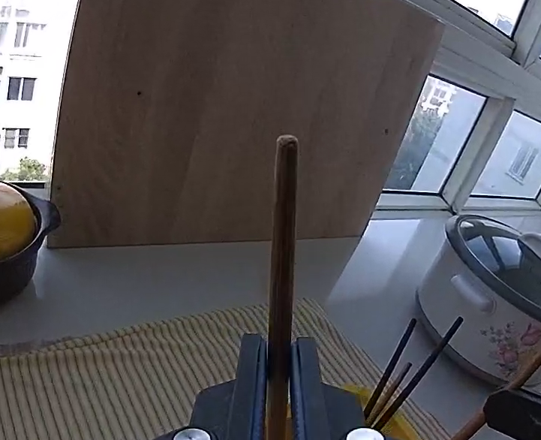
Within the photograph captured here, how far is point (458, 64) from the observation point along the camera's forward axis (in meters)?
0.815

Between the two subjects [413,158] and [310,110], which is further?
[413,158]

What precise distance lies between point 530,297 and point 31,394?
586 millimetres

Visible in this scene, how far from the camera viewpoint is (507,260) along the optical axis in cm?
59.6

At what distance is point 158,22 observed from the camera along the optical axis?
465mm

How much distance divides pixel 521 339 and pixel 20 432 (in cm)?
56.7

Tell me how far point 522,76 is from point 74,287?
3.343 feet

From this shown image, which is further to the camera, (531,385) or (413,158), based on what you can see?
(413,158)

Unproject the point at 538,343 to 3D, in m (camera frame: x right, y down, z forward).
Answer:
(0.347, 0.157, 0.512)

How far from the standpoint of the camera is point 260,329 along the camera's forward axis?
52.7 centimetres

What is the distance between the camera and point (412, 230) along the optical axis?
969 mm

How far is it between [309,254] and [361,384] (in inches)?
10.71

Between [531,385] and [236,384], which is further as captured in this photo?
[531,385]

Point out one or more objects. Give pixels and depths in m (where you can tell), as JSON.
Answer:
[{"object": "leaning wooden board", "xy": [242, 89], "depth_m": 0.566}, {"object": "brown chopstick", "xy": [281, 239]}]

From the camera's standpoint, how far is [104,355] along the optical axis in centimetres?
41.9

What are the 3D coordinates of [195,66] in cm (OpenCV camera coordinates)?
(-8.8, -18.0, 51.7)

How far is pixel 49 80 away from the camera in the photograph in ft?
1.724

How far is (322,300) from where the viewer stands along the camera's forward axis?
639 mm
